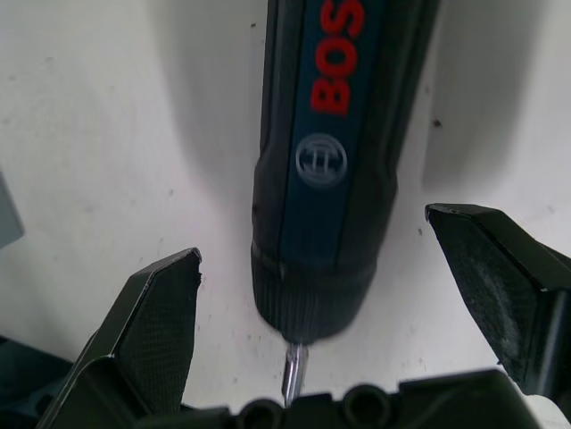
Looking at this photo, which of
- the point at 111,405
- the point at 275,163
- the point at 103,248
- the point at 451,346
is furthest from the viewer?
the point at 103,248

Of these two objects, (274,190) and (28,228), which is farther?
(28,228)

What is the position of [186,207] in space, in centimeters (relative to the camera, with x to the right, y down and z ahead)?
(-4.0, -0.1, 14.0)

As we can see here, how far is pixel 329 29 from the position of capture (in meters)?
0.067

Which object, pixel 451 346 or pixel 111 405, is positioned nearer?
pixel 111 405

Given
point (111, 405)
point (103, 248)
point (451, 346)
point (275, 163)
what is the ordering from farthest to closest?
1. point (103, 248)
2. point (451, 346)
3. point (275, 163)
4. point (111, 405)

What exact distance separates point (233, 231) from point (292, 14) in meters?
0.085

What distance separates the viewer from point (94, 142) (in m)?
0.142

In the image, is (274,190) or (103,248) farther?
(103,248)

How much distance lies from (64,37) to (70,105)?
0.025 metres

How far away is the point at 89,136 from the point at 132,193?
0.092 feet

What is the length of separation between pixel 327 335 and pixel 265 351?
0.223 ft

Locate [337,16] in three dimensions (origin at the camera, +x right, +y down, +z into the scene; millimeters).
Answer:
(9, -36, 65)

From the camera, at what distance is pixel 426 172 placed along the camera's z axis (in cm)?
10.4

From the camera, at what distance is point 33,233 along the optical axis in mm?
193

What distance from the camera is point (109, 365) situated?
62mm

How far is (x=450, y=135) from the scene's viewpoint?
0.098 m

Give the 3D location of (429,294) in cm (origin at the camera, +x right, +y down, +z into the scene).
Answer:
(4.6, 2.7, 11.3)

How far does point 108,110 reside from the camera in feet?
0.429

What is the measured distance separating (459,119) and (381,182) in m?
0.035

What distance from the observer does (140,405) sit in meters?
0.066

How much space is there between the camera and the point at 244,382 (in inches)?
7.29

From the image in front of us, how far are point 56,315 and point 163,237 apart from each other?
5.58 inches
